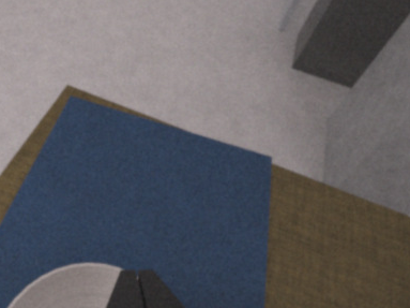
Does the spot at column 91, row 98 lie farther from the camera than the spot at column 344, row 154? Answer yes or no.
No.

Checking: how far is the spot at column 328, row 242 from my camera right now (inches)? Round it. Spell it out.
Twenty-four inches.

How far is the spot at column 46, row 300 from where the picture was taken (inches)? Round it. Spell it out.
Sixteen inches.

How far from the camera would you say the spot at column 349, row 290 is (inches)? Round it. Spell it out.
Twenty-two inches.

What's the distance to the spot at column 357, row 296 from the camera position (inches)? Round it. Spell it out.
Twenty-two inches.

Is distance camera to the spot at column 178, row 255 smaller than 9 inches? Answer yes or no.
No.

